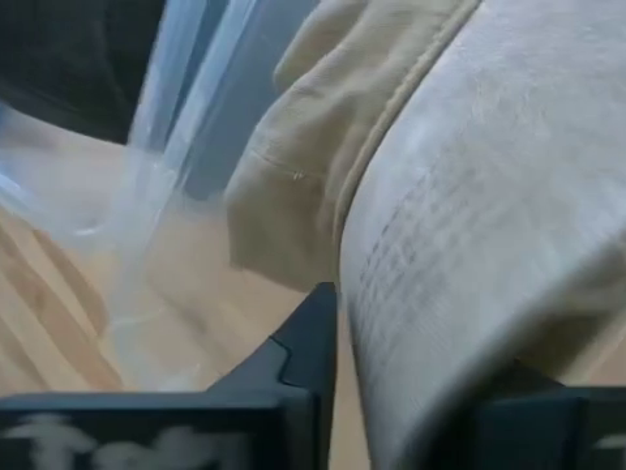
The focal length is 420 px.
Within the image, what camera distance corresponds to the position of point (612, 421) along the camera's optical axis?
3.3 cm

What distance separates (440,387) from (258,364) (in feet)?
0.09

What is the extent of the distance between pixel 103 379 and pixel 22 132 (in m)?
0.25

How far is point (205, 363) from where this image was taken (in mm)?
360

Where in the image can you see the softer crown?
(314, 171)

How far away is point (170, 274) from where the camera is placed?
378 millimetres

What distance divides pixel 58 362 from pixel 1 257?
153mm

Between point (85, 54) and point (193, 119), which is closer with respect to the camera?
point (193, 119)

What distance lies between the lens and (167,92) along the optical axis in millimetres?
178

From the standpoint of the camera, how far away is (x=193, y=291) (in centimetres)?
36.6

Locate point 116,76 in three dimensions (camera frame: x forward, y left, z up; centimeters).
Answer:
(23.6, 10.8, 8.8)

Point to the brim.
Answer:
(483, 248)

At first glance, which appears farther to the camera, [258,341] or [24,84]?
[258,341]

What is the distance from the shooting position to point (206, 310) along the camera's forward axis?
0.36 metres

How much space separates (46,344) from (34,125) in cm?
28.6

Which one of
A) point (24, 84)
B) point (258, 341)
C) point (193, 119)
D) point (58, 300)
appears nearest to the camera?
point (193, 119)

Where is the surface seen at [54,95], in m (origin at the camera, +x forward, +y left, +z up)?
(0.235, 0.142, 0.076)

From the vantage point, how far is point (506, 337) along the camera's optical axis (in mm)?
63

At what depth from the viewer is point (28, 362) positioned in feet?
1.57
